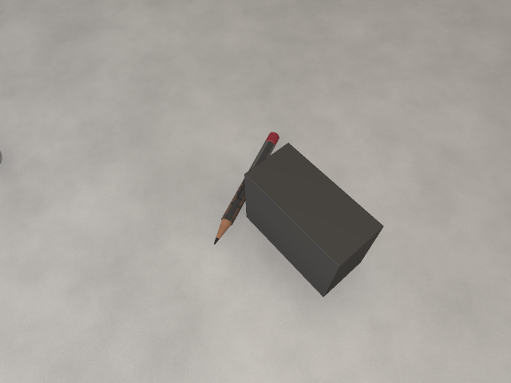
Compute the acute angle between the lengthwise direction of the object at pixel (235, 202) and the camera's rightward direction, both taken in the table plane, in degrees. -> 65
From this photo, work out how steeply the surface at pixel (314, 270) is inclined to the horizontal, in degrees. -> 90
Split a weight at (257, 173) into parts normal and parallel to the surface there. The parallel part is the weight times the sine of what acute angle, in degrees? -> 0
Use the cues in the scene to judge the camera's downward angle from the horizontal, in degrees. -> 59
